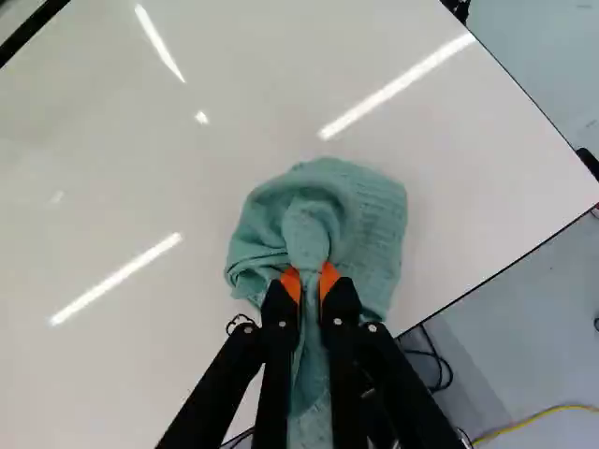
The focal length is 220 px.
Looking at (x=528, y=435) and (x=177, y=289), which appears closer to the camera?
(x=177, y=289)

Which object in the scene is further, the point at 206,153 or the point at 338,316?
the point at 206,153

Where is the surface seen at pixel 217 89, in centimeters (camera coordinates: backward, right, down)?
(-24.9, -10.2, -16.2)

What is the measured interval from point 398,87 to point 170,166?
25.9 centimetres

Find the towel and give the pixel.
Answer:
(370, 219)

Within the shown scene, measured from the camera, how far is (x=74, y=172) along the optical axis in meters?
0.267

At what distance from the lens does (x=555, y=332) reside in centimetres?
84.7

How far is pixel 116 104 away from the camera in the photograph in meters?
0.265

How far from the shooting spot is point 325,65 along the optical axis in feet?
0.773

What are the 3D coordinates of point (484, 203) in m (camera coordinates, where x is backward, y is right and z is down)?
(-0.209, 0.167, -0.028)

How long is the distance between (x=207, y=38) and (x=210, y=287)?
28.5cm

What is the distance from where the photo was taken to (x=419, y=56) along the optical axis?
0.225 metres

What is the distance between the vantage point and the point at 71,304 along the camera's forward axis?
0.256m

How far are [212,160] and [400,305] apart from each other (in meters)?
0.245

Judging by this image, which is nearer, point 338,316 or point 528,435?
point 338,316

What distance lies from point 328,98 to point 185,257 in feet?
0.750

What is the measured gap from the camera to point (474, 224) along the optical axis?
0.684 ft

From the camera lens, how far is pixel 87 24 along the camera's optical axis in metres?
0.280
